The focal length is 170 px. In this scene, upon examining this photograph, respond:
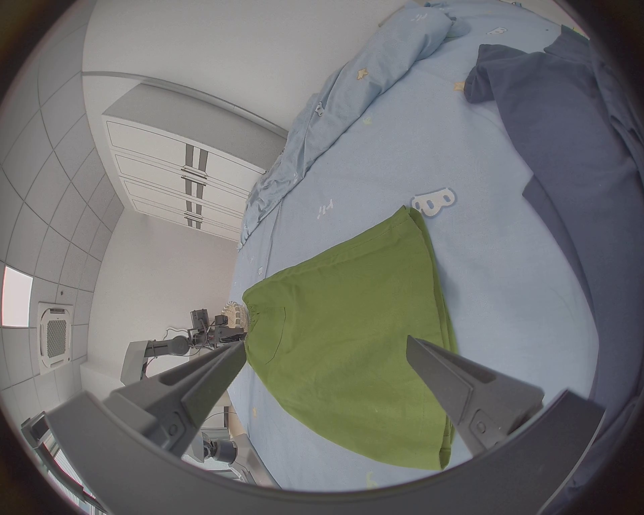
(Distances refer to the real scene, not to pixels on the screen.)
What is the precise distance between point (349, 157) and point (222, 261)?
2653mm

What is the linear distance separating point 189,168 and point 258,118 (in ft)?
2.407

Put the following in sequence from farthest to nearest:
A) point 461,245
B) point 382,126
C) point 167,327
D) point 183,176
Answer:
point 167,327 → point 183,176 → point 382,126 → point 461,245

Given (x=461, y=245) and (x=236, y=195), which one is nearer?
(x=461, y=245)

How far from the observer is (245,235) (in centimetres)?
110.5

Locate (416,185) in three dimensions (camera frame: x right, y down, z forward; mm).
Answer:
(122, -93, 196)

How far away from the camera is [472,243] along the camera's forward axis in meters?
0.131

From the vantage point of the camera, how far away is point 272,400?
1.104ft

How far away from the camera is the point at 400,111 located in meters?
0.244

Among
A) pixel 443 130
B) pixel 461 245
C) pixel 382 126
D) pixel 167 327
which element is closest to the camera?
pixel 461 245

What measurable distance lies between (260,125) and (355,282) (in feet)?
5.620

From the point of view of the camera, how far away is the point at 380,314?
0.185 metres

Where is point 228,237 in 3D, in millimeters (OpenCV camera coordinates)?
(-1363, -306, 2374)

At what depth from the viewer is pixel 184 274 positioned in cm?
217.1

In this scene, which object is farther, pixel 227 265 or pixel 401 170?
pixel 227 265

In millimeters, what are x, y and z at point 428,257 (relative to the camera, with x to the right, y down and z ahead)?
(111, -1, 164)

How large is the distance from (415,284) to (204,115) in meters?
1.764

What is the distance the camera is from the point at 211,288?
2.396 meters

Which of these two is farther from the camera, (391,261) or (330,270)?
(330,270)

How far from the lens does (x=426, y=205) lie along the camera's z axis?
18.0 centimetres

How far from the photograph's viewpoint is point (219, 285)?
2459 millimetres

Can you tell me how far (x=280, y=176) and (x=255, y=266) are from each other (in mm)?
389

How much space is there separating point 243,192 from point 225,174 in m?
0.249
